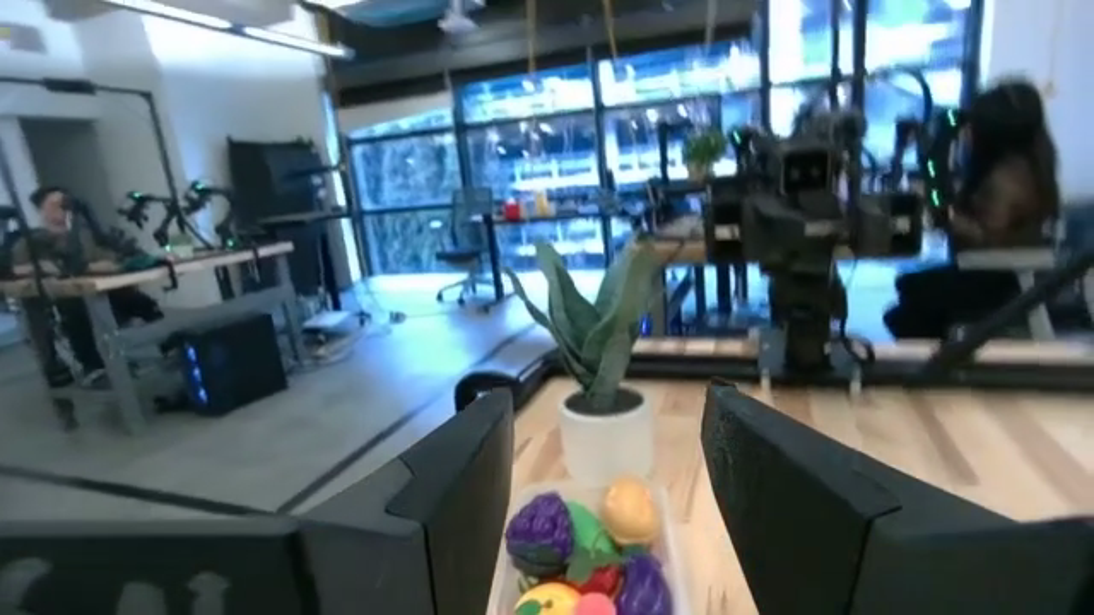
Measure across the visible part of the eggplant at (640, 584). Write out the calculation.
True span ≈ 2.7 cm
Endpoints: (623, 584), (667, 584)
Apparent span = 667 − 623 = 44 px
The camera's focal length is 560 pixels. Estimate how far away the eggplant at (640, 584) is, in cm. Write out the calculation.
Depth = focal length × true span ÷ apparent span = 560 × 2.7 ÷ 44 = 34.4 cm
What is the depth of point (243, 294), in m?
3.37
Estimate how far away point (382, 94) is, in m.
4.79
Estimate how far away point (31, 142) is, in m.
3.50
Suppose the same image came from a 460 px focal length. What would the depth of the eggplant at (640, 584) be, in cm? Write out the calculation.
Depth = focal length × true span ÷ apparent span = 460 × 2.7 ÷ 44 = 28.2 cm
